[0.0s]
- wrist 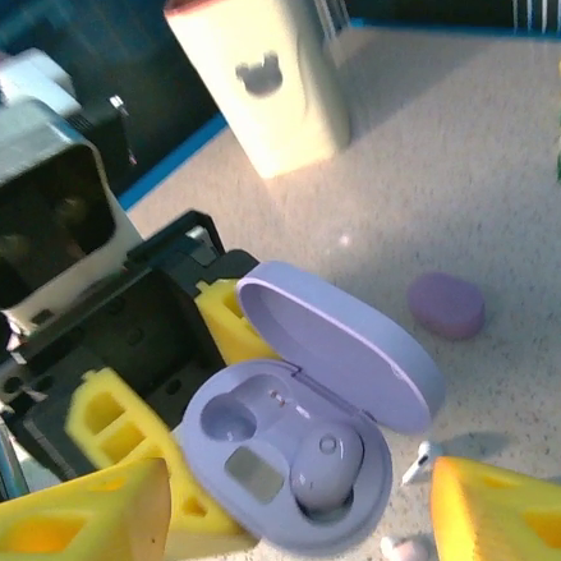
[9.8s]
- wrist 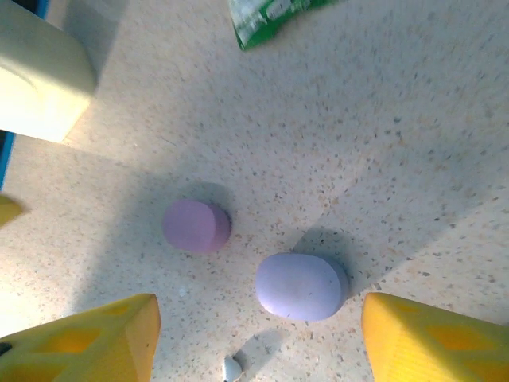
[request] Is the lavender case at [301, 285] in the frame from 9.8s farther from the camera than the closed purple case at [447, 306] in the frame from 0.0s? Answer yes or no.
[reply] no
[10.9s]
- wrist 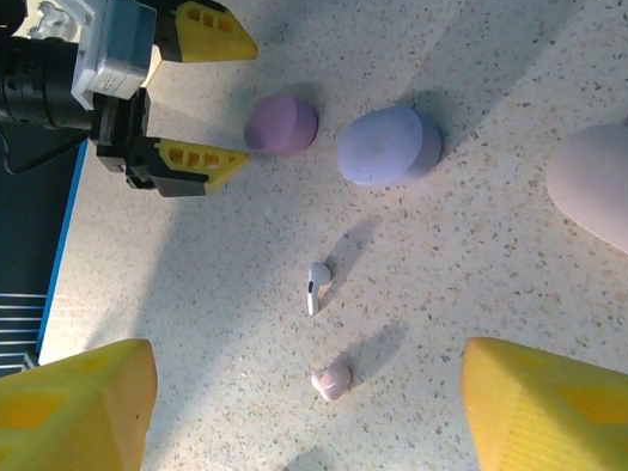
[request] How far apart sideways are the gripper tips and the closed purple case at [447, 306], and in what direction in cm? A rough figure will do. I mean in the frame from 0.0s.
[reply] right: 11 cm
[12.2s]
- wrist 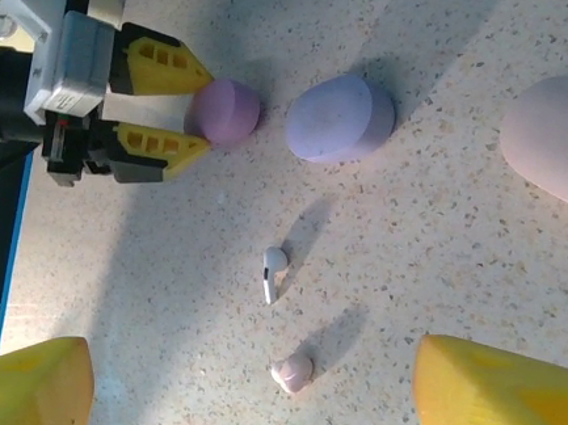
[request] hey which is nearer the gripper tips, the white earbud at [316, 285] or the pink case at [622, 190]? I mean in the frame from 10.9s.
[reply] the pink case
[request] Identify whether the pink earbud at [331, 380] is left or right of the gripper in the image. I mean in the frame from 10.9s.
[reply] right
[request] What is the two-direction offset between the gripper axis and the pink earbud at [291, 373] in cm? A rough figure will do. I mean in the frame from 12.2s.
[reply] right: 2 cm and down: 14 cm
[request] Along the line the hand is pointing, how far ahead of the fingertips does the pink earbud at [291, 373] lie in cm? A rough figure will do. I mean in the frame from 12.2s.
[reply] around 13 cm
